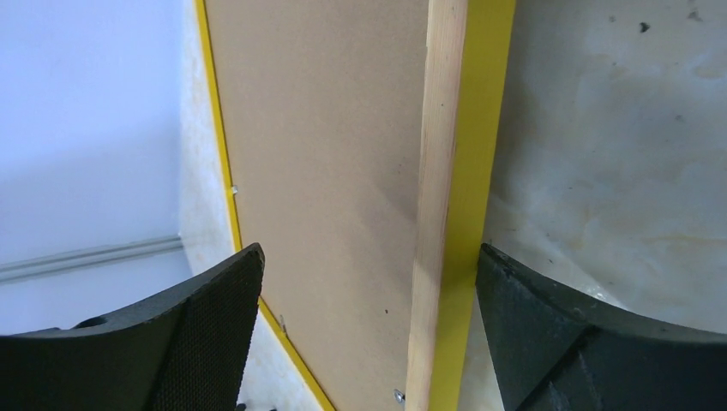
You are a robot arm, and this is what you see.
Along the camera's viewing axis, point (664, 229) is 121 mm out.
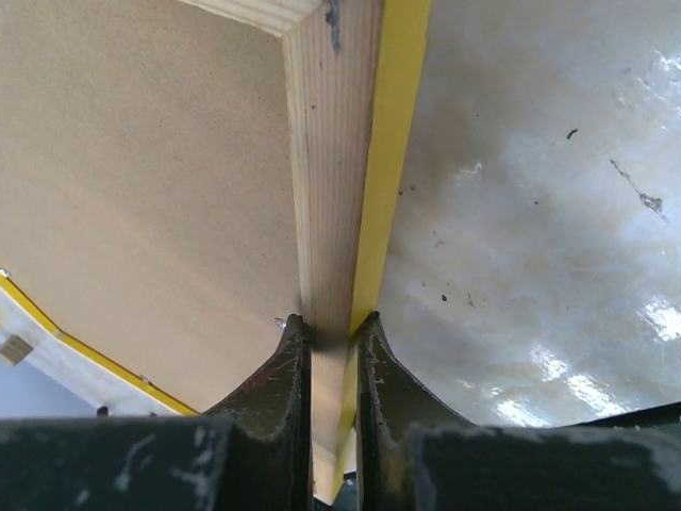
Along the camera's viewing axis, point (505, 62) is 126 mm out.
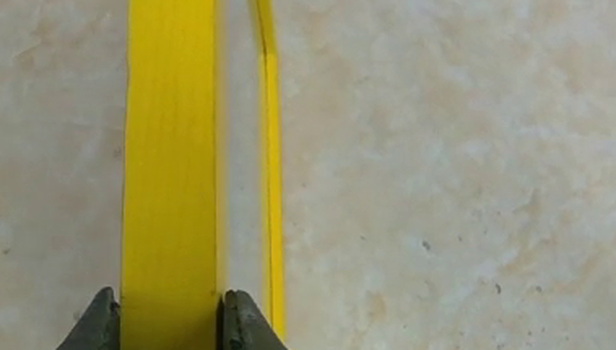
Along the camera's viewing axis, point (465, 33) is 571 mm out.
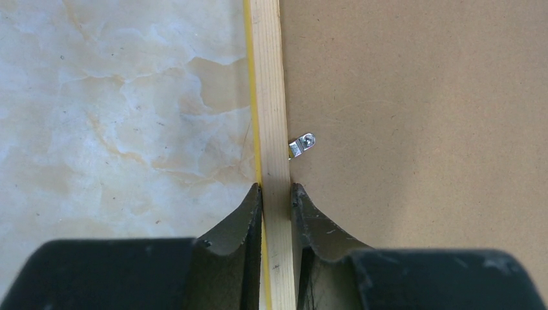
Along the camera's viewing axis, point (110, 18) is 132 mm out.
